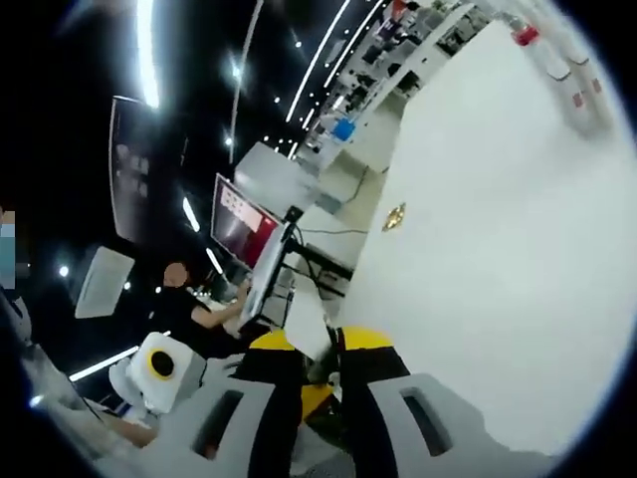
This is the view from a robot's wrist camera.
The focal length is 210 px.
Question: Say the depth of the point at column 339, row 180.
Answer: Its depth is about 371.8 cm.

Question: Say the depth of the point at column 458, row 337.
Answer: Its depth is about 16.5 cm.

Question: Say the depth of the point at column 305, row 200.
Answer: Its depth is about 473.0 cm.

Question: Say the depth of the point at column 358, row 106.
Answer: Its depth is about 487.8 cm.

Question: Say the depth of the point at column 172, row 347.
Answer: Its depth is about 13.1 cm.

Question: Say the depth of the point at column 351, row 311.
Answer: Its depth is about 39.5 cm.

